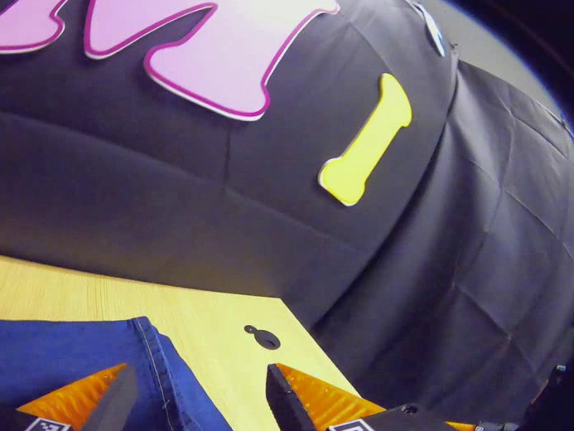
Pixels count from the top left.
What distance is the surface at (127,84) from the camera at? 8.2in
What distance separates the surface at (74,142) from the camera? 8.1in
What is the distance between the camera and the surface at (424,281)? 26.7in
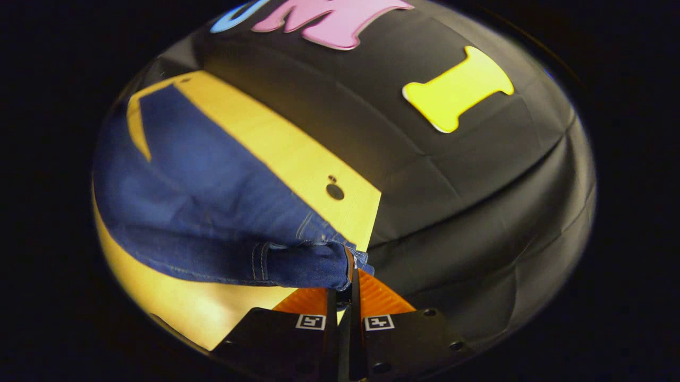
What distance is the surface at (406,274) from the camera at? 24.6in
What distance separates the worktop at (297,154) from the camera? 17.2in
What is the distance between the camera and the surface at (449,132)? 13.7in
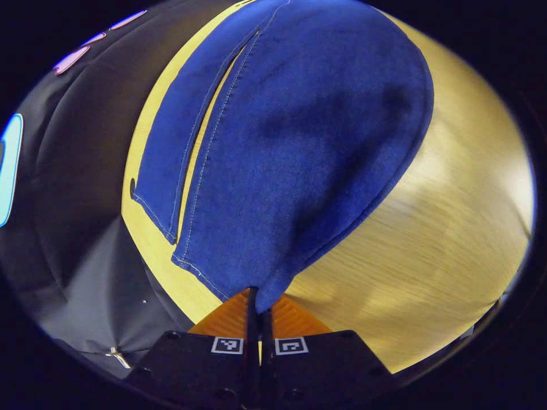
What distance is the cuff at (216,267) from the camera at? 6.5in
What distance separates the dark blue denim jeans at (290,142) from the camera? 4.6in
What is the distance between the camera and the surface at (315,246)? 4.2in
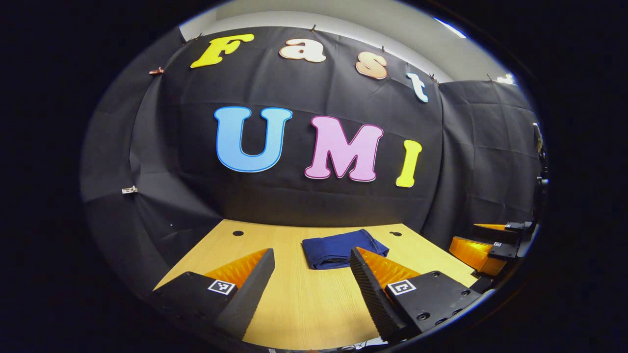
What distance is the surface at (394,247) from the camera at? 25.3in
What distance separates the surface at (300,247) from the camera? 25.3in
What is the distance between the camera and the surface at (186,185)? 24.0in
